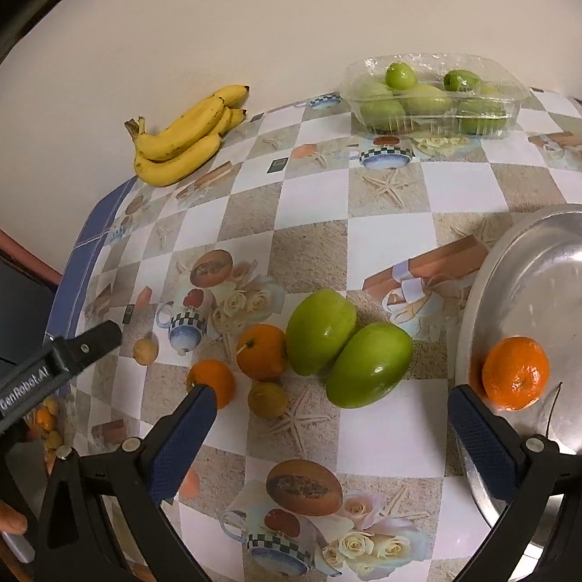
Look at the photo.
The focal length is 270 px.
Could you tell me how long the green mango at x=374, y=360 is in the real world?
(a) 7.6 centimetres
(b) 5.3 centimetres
b
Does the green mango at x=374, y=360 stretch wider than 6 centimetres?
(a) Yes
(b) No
b
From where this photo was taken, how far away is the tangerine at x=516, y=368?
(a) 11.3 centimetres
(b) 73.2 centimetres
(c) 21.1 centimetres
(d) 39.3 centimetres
a
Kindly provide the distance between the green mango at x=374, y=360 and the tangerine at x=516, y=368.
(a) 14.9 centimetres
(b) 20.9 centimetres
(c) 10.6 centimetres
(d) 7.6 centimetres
d
